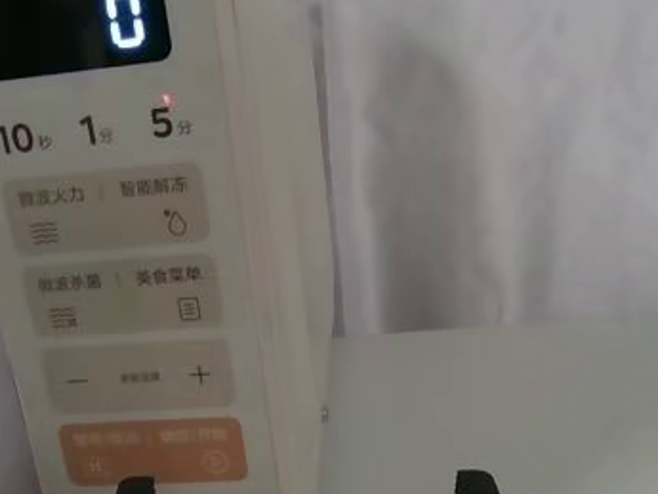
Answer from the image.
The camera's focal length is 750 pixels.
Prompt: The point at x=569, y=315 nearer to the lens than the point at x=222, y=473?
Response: No.

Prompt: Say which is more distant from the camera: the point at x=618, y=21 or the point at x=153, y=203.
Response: The point at x=618, y=21.

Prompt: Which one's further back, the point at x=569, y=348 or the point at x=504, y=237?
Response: The point at x=504, y=237.

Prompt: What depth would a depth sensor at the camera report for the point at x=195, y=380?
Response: 22.3cm.

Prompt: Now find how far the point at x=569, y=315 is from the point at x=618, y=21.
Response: 21.0cm.

